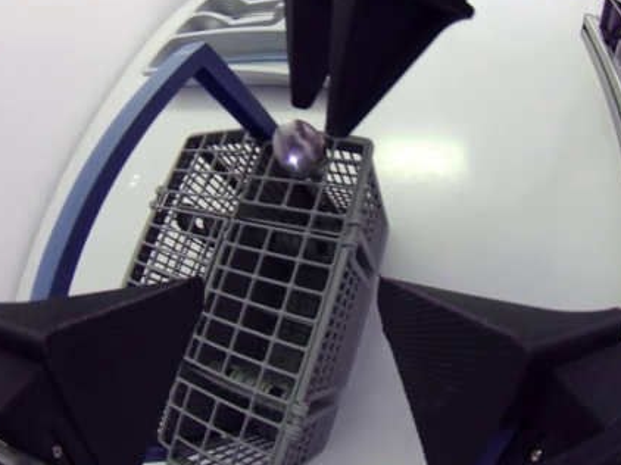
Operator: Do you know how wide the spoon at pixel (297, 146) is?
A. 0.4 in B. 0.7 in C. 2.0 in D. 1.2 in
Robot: D
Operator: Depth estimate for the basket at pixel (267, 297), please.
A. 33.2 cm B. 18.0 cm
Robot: B
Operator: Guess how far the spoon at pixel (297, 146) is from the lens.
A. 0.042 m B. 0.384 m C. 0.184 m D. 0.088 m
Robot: C
